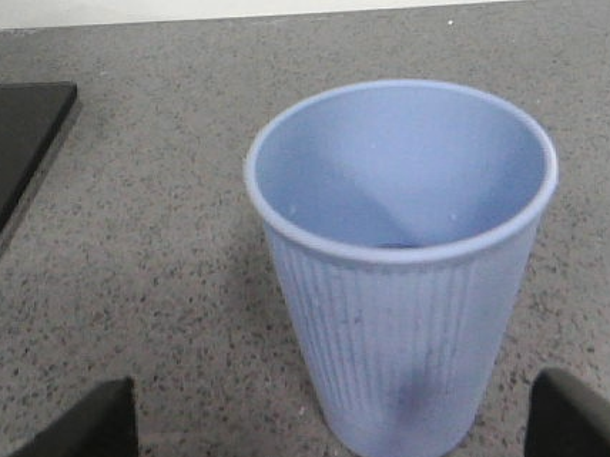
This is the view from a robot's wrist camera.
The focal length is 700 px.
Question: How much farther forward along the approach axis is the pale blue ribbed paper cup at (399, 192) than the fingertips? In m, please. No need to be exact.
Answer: about 0.13 m

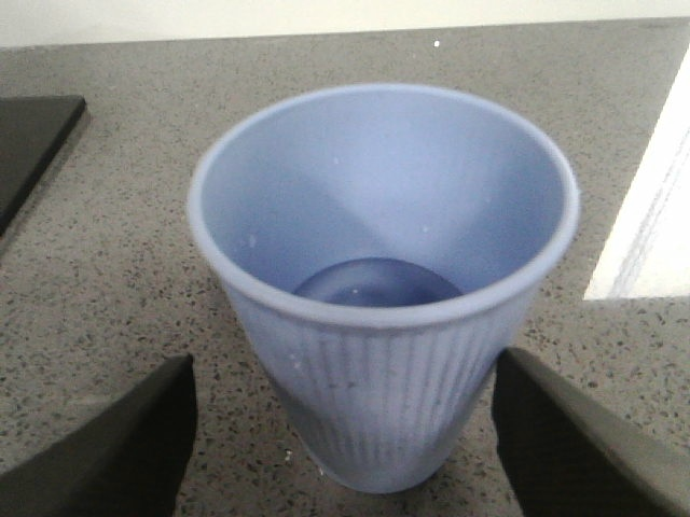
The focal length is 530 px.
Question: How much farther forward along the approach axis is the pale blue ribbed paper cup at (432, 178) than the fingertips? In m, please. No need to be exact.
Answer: about 0.04 m

